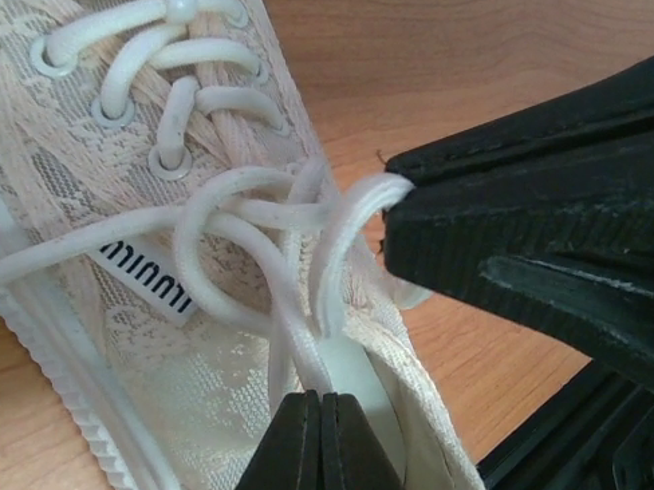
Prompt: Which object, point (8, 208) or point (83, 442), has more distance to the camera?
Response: Point (83, 442).

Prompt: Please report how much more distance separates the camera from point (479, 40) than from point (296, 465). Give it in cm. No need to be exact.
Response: 21 centimeters.

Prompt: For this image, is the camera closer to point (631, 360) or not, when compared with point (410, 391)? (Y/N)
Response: Y.

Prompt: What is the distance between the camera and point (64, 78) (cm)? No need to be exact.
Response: 11 centimeters.

